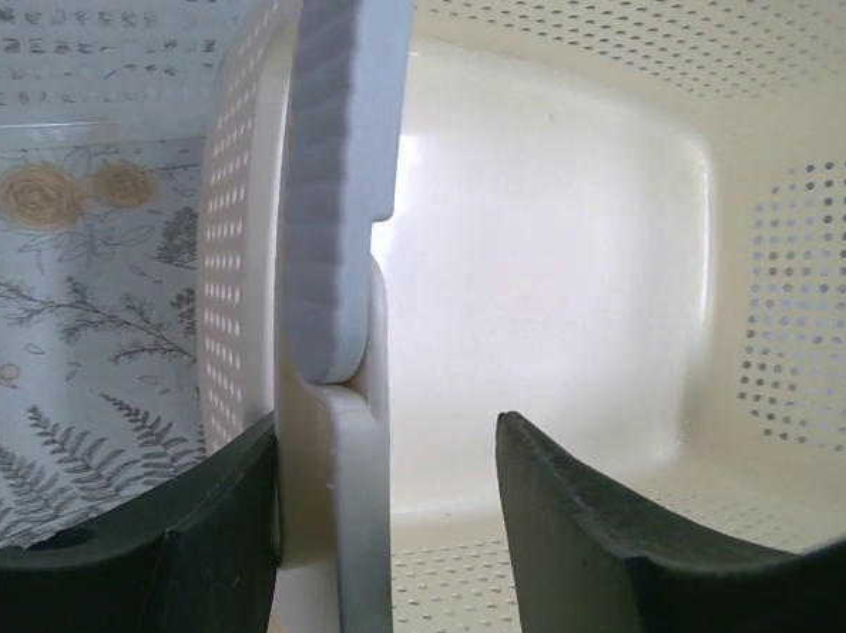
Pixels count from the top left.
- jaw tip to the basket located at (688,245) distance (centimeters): 29.9
